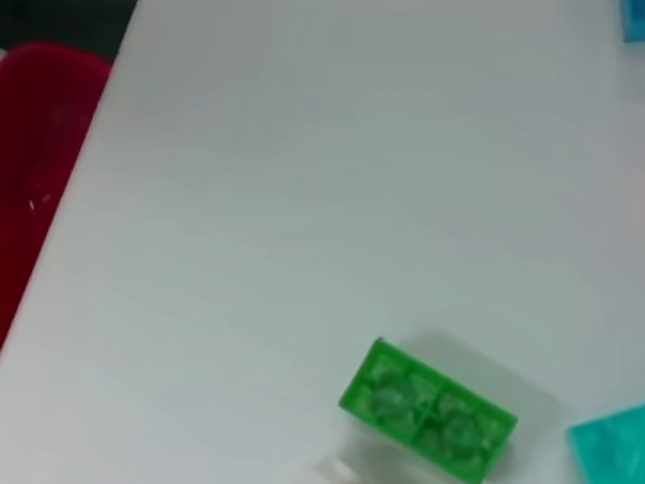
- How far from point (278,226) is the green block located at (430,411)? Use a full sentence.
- The green block located at (430,411) and point (278,226) are 5.1 cm apart.
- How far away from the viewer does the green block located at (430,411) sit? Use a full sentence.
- The distance between the lens and the green block located at (430,411) is 20.6 cm.
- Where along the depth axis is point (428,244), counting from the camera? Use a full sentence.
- Looking through the camera, point (428,244) is about 22.3 cm away.
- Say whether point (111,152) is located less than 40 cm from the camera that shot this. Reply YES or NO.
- YES
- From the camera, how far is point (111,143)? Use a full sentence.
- Point (111,143) is at a depth of 23.6 cm.
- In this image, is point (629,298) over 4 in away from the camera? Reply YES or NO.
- YES
